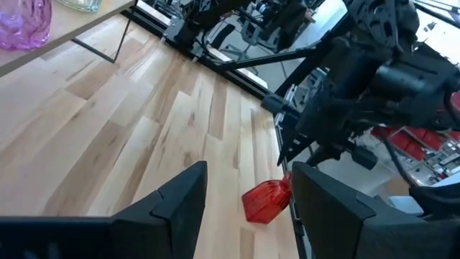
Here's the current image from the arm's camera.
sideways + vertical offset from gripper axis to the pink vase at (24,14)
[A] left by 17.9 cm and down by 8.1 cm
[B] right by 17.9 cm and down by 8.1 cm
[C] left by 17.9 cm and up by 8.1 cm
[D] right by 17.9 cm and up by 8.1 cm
[C] left by 17.9 cm and up by 8.1 cm
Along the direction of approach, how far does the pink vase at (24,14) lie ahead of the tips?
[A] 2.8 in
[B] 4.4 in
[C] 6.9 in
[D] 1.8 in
[B] 4.4 in
